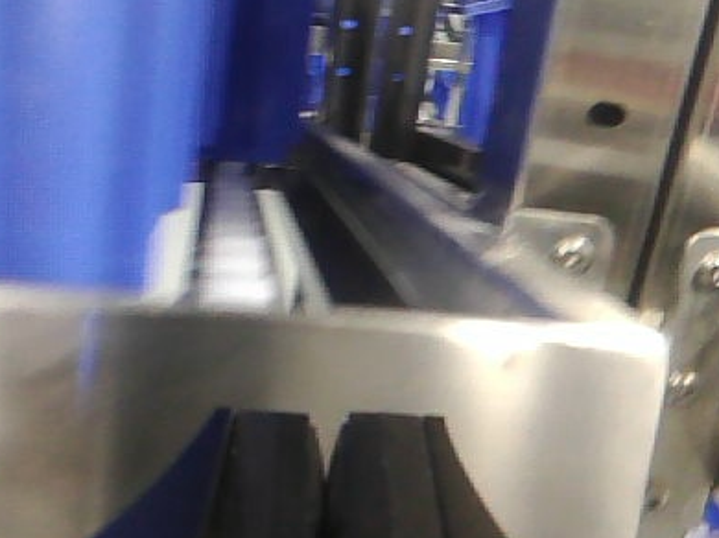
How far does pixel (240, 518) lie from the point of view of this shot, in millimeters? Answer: 89 mm
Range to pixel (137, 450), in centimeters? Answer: 18.8 cm
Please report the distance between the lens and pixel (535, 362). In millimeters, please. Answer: 196 mm
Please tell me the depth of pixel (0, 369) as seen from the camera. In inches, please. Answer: 7.0 in
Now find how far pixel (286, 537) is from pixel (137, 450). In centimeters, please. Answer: 10.9 cm
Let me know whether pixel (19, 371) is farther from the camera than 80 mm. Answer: Yes
